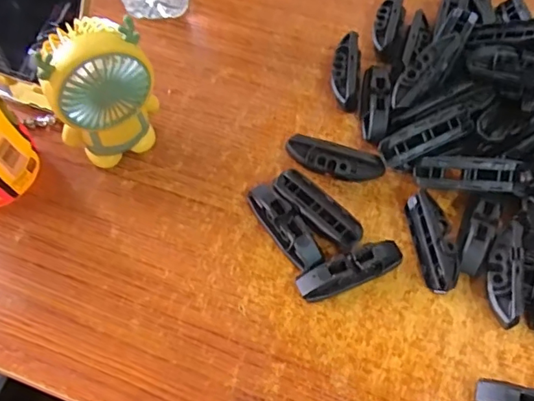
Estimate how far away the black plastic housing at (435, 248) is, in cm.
34.5
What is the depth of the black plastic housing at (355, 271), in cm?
33.8
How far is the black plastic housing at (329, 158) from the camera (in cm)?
37.3
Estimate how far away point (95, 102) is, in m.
0.331
